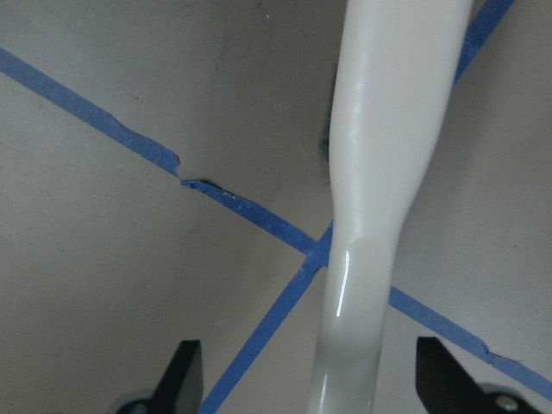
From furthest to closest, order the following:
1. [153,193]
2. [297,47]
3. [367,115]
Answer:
[153,193] → [297,47] → [367,115]

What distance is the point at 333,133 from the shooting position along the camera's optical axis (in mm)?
139

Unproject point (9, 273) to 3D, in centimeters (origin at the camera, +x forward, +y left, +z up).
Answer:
(21.6, 14.8, -3.8)

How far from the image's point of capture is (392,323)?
21.4cm

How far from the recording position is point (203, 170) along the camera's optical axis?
0.639 ft

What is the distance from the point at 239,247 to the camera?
0.675ft

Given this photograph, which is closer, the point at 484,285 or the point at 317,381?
the point at 317,381

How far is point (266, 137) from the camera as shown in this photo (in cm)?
18.9

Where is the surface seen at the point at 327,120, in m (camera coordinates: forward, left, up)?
(0.185, -0.021, 0.039)

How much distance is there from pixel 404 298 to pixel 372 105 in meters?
0.12

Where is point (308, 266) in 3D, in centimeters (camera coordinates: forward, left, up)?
(20.7, -1.4, -3.3)

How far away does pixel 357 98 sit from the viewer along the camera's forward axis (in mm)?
132

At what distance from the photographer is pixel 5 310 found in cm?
22.3

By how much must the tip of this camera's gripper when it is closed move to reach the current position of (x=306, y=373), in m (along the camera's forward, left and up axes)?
(0.066, -0.004, -0.036)

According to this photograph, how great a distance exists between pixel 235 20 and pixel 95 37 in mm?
64

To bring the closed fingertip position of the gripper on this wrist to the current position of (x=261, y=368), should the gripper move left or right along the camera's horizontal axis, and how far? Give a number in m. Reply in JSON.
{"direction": "left", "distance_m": 0.022}

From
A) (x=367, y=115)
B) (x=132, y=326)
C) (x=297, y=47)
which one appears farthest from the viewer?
(x=132, y=326)

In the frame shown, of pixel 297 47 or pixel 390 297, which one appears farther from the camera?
pixel 390 297

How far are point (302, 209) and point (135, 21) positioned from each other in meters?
0.11

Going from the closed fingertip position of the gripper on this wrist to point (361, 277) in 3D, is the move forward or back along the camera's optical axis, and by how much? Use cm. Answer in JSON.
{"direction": "back", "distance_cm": 2.2}

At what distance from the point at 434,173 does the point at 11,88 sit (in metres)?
0.20

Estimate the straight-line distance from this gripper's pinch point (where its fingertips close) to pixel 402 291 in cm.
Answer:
7.3

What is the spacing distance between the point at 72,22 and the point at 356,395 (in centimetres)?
19.5

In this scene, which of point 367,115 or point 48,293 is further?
point 48,293

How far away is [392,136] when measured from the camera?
0.13m

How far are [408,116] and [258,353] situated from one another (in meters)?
0.15

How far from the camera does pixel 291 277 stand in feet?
0.69
